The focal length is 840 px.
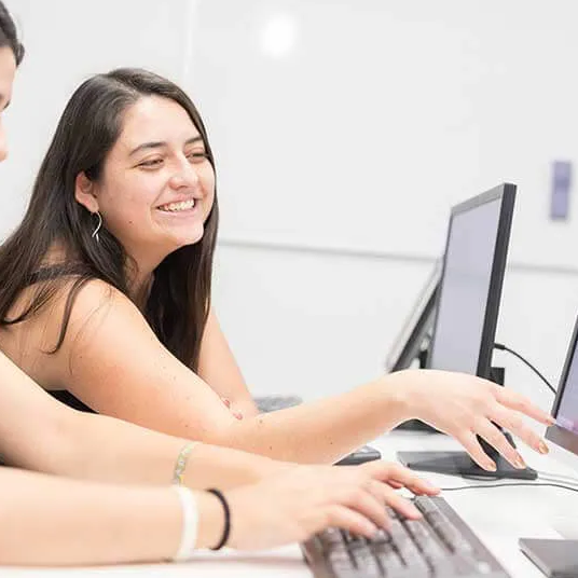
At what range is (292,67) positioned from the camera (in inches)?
103

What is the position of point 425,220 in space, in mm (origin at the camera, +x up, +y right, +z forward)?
(216, 430, 2645)

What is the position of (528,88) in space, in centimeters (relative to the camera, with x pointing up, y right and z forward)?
(64, 76, 267)

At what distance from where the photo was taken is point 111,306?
129cm

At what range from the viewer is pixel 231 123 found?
261 centimetres

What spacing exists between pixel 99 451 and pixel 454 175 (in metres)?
1.90

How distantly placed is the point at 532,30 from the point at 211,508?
91.4 inches

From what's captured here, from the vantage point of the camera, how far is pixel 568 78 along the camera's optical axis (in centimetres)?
267

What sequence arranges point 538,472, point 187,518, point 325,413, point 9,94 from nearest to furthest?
1. point 187,518
2. point 9,94
3. point 325,413
4. point 538,472

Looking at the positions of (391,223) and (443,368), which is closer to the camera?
(443,368)

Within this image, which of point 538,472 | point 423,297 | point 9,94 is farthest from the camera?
point 423,297

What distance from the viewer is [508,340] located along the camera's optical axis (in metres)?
2.67

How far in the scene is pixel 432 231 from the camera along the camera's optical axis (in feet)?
8.68

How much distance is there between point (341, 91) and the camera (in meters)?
2.63

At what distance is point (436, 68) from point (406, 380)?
1.81m

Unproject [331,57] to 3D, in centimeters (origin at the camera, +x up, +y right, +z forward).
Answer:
(73, 13, 263)

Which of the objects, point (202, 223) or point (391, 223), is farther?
point (391, 223)

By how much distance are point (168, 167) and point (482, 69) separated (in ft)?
4.67

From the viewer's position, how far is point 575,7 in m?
2.67

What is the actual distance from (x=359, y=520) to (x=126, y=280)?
92 cm

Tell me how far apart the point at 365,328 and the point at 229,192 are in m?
0.61

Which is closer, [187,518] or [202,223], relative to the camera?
[187,518]

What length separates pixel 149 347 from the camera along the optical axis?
1.25m
